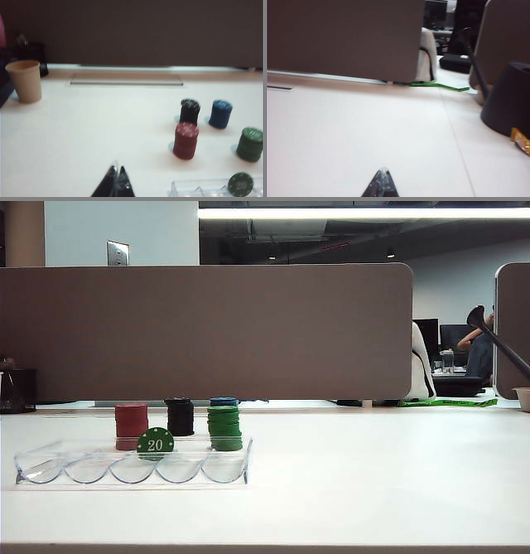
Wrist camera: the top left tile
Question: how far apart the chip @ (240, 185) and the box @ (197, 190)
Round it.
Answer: 6 cm.

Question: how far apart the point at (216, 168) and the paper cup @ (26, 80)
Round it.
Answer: 46 cm.

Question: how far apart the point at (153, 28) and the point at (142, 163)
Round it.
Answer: 48 cm.

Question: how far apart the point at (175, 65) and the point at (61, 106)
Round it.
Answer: 45 cm.

